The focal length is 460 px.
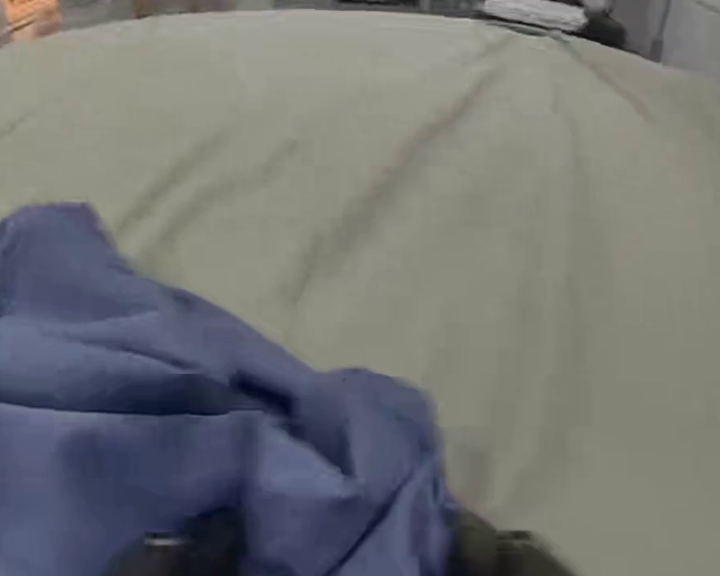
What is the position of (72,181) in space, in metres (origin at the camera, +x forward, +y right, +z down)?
(0.247, -0.178, -0.070)

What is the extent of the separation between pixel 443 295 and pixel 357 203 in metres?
0.073

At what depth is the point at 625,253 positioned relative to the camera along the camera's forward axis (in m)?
0.212

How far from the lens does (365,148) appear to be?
0.907ft

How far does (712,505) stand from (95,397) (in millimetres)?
197

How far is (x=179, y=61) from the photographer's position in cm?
43.5

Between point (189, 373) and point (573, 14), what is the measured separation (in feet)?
7.428

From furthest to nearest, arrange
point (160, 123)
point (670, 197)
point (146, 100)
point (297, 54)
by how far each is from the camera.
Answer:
point (297, 54)
point (146, 100)
point (160, 123)
point (670, 197)

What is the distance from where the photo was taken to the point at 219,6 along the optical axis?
3486 mm

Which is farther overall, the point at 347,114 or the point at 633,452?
the point at 347,114

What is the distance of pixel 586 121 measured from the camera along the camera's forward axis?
1.129 feet

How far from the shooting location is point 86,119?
0.324 metres

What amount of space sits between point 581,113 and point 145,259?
0.362 metres

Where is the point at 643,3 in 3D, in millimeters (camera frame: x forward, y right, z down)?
(2363, 1909, -1944)

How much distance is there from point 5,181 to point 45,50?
0.546 m

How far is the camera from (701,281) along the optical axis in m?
0.202

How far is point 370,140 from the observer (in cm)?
28.4

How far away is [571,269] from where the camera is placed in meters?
0.201

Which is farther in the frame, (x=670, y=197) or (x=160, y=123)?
(x=160, y=123)

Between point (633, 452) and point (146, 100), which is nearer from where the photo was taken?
point (633, 452)

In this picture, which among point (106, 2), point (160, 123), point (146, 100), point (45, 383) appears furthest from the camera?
point (106, 2)

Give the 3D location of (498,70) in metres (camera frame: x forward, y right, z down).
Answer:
(0.434, 0.144, -0.227)
